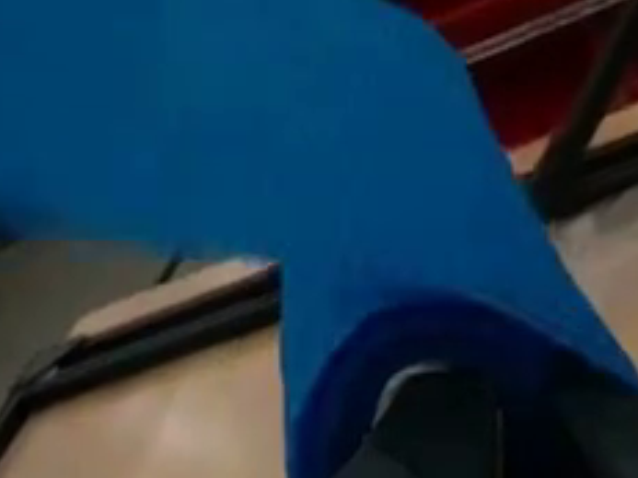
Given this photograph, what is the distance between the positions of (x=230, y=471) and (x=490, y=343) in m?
0.545

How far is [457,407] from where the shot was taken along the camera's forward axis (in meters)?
0.081

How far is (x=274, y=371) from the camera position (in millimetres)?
702

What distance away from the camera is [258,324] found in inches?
30.52

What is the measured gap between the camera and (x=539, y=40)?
1.944 m

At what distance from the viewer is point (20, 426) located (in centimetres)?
82.2

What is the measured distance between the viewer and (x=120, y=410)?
0.768m

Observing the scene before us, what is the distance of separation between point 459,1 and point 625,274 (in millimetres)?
1483

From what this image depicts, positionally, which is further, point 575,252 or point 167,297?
point 167,297

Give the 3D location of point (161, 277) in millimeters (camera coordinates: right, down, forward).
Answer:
(-552, 136, 3305)

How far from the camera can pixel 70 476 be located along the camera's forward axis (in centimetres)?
70.6

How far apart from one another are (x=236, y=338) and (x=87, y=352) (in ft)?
0.557

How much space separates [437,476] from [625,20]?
629mm

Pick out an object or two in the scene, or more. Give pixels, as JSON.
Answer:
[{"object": "blue fabric", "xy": [95, 100]}]

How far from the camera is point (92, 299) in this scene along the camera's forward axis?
3360 millimetres

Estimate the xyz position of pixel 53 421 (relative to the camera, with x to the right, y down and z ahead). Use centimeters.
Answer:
(-22.5, 15.6, 80.6)
